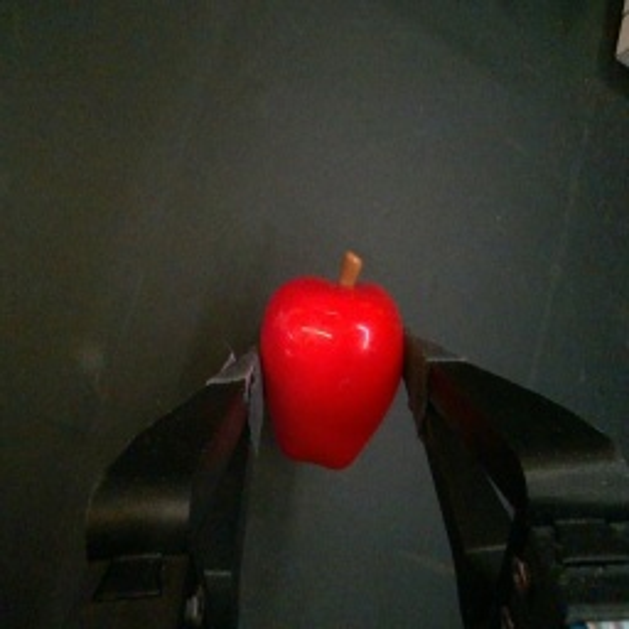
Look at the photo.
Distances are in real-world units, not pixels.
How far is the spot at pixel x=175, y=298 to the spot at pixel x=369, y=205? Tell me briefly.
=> Roughly 11.7 centimeters in a straight line.
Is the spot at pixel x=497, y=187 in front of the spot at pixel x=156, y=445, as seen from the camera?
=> no
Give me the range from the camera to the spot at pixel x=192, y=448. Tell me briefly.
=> 8.2 centimeters, roughly.
